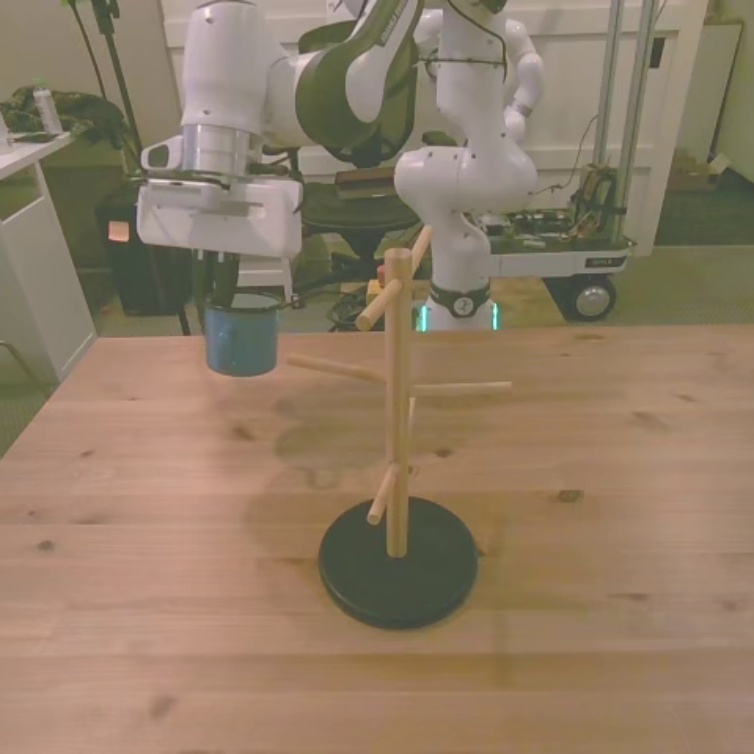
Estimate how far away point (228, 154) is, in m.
0.639
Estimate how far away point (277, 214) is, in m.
0.640
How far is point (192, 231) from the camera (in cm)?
68.3
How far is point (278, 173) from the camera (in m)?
0.649
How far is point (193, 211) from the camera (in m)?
0.679
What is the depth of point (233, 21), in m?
0.617
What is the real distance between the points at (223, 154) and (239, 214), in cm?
6.1
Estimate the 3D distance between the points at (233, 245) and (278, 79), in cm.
18.6
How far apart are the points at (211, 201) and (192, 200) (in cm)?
2.5
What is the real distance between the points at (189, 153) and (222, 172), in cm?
3.9
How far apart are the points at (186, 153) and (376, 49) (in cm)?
23.1
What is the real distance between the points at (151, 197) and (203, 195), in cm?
6.9
